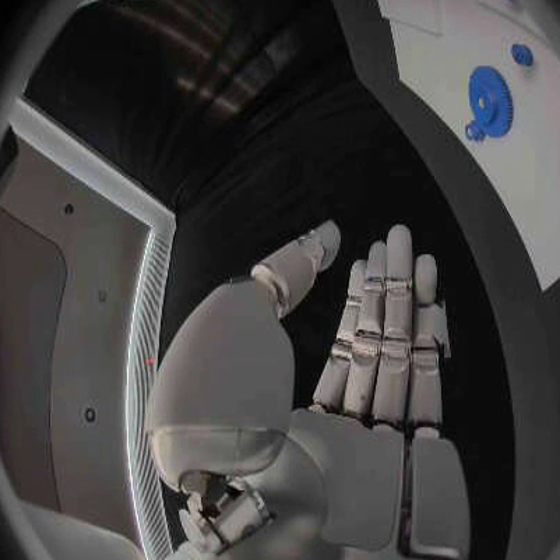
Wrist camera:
Operator: Tell me which of pixel (x=155, y=250) and pixel (x=367, y=175) sits nearer to the lens.
Robot: pixel (x=367, y=175)
Operator: does pixel (x=341, y=217) sit closer to the lens than pixel (x=211, y=207) does
Robot: yes
Operator: From where this photo was taken, how far away is pixel (x=151, y=179)? No need to be exact.
Robot: 138 centimeters
Operator: What's the camera depth reading for pixel (x=461, y=314)? No need to be exact.
Robot: 37 centimeters
Operator: From where this photo was taken, how far away is pixel (x=341, y=281)? No need to be exact.
Robot: 61 centimeters
Operator: What distance separates pixel (x=155, y=250) from pixel (x=341, y=281)? No need to be exact.
Robot: 150 centimeters
